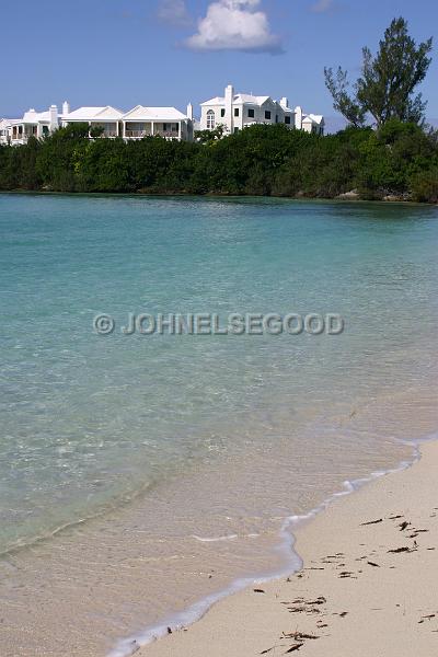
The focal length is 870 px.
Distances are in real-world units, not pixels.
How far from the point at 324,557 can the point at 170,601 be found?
0.79m

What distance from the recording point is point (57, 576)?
4.00m

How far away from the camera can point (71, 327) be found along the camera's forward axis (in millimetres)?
11078

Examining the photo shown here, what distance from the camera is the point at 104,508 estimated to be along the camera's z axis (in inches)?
194

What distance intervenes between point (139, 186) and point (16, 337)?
66247 millimetres

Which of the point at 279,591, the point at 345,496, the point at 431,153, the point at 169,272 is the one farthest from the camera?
the point at 431,153

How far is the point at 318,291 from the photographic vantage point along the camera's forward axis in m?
15.4

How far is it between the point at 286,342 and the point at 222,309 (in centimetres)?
294

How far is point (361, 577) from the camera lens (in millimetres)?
3693

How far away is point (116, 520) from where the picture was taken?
15.5ft

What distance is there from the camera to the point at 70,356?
9.19 metres

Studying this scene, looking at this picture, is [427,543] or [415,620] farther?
[427,543]

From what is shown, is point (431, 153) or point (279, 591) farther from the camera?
point (431, 153)

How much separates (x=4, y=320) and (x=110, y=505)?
6962mm

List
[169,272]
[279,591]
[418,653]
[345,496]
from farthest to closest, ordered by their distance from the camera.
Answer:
[169,272], [345,496], [279,591], [418,653]

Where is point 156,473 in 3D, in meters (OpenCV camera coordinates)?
(-0.40, 0.93, 5.57)

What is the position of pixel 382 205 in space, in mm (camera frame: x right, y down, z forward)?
(10608, -7983, 56344)

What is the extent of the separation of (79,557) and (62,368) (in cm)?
449

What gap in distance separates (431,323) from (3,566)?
872 cm

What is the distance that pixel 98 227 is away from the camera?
3388 cm

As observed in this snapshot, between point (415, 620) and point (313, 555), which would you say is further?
point (313, 555)

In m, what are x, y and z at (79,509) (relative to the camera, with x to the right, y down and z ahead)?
(-0.79, 1.02, 4.91)

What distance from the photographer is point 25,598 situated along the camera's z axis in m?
3.77
